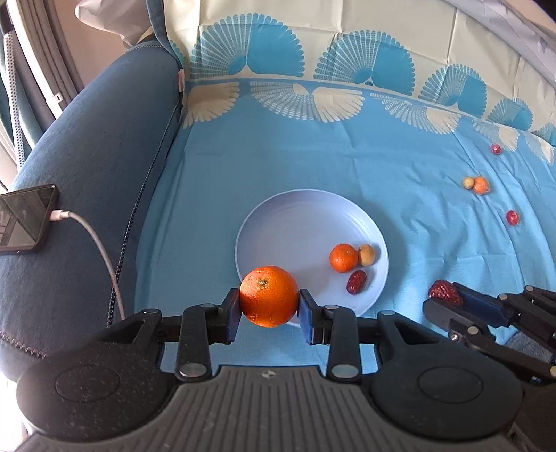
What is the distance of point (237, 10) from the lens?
39.7cm

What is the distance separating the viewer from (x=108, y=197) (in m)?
0.27

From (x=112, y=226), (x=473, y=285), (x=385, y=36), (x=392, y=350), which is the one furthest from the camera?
(x=385, y=36)

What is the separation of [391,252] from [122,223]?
36.9cm

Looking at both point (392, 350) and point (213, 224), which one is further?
point (213, 224)

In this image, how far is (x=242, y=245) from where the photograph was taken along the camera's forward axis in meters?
0.32

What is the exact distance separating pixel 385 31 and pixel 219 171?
51.2 centimetres

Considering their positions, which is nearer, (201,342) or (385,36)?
(201,342)

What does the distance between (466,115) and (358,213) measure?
1.949 ft

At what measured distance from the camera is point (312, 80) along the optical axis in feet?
1.75

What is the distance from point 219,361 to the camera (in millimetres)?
263

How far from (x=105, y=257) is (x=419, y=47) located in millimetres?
751

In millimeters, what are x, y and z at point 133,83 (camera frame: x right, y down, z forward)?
(-241, -263, 354)

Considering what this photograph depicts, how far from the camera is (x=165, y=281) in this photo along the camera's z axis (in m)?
0.30

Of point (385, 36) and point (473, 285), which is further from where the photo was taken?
point (385, 36)

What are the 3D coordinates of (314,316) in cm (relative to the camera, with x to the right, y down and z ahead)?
(1.9, 3.6, 10.7)

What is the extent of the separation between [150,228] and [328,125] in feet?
1.26

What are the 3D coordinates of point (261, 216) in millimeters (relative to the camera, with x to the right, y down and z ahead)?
(-13, -21, 348)

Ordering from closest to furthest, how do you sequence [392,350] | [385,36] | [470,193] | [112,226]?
[392,350] → [112,226] → [470,193] → [385,36]

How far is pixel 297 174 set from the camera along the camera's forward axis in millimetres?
418

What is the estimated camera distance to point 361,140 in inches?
18.28

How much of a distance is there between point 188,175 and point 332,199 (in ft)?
0.75

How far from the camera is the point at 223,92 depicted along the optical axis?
20.87 inches
